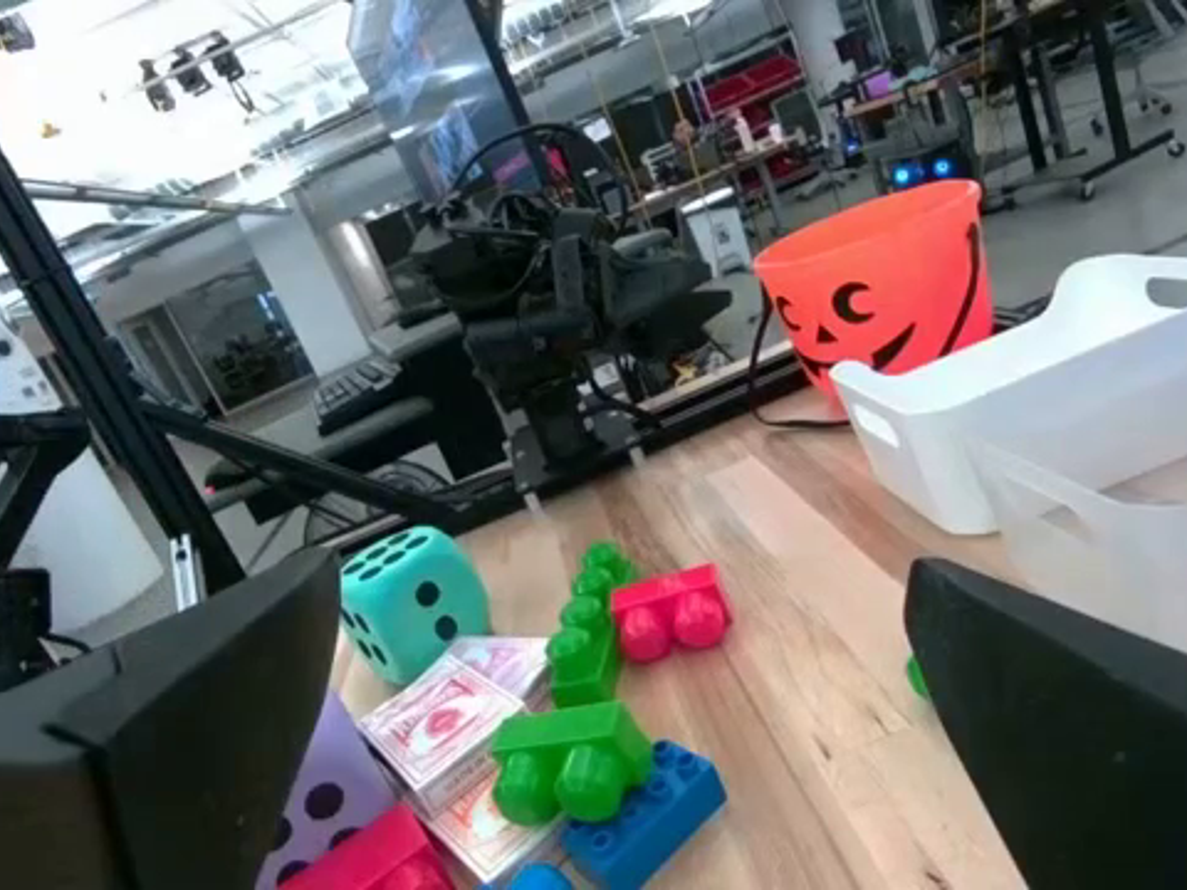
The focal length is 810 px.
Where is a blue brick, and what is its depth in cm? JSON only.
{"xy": [619, 851], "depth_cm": 30.8}
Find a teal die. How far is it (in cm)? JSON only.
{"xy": [411, 582], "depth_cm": 52.2}
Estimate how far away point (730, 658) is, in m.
0.422
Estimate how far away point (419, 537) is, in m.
0.553
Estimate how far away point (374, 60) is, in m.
1.434
